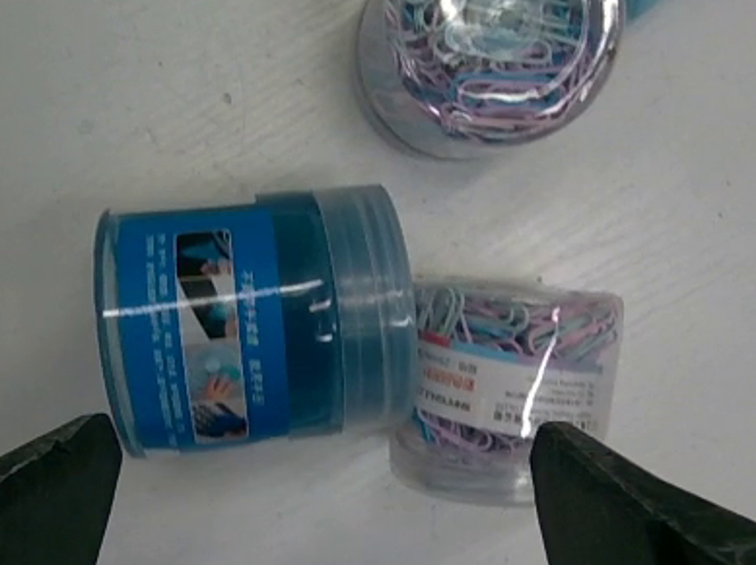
Is the blue jar at 253,323 less than 2 cm from the gripper's fingertips? Answer in JSON.
Answer: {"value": false}
